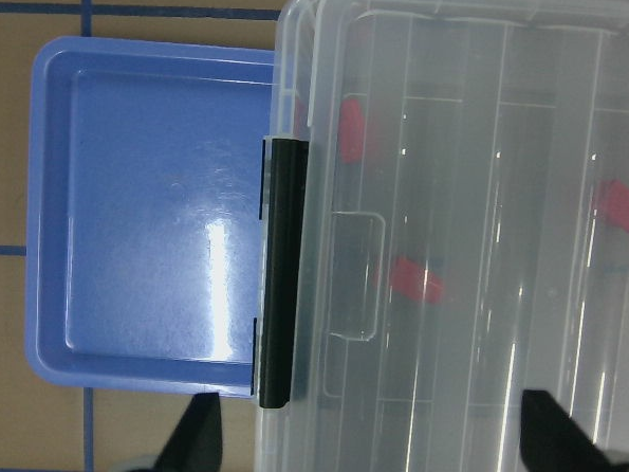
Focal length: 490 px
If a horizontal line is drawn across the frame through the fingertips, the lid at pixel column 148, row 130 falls above it.
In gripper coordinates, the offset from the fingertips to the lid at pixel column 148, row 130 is 20 centimetres to the left, 11 centimetres up and 34 centimetres forward.
